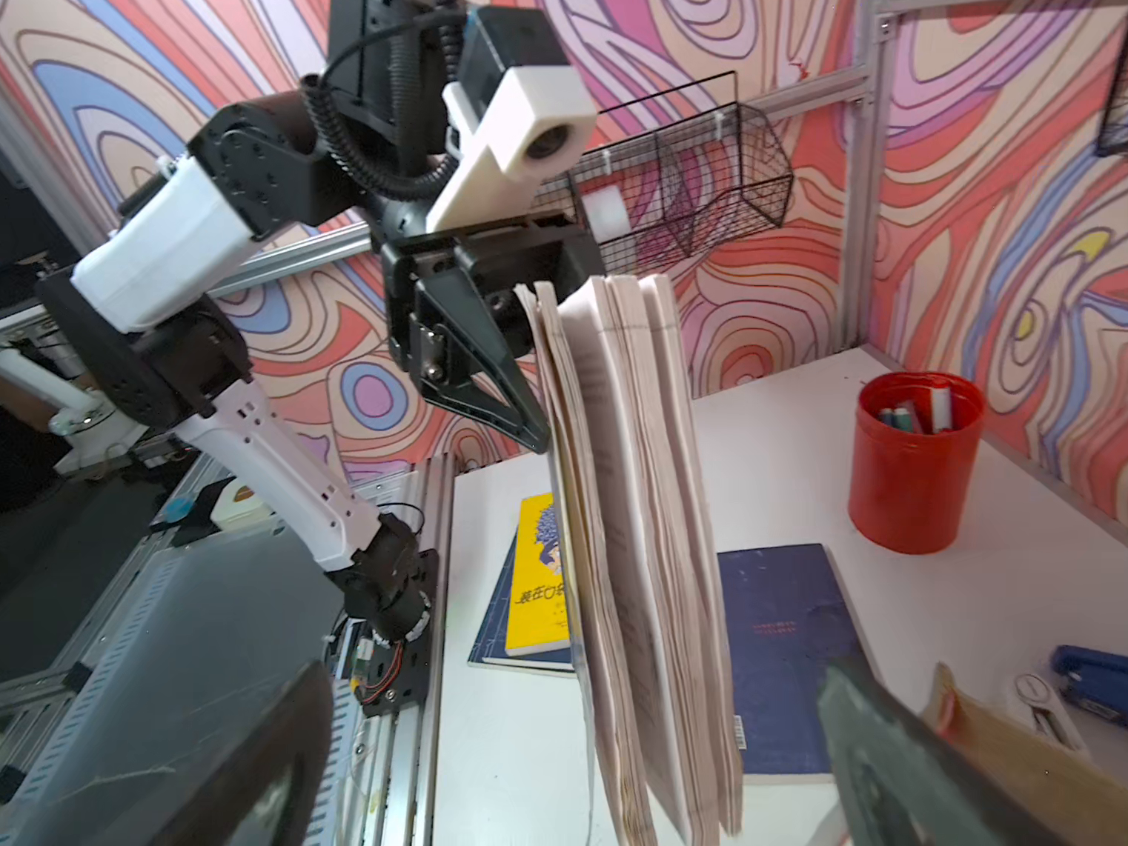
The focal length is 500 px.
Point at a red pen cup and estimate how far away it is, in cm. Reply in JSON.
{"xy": [911, 470], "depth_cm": 48.8}
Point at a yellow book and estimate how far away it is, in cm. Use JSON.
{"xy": [536, 634], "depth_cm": 53.4}
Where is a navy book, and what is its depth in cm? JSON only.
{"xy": [788, 615], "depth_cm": 51.0}
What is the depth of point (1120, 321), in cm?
49.0
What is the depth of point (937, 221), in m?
0.668
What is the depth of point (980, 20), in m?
0.543
